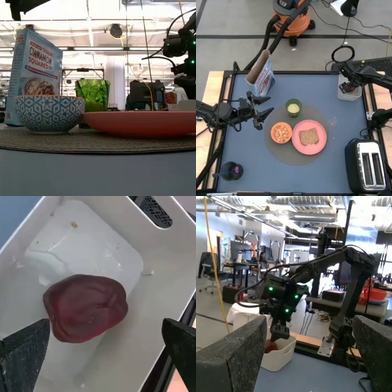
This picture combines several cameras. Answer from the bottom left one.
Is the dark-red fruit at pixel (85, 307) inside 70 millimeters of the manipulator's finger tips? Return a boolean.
true

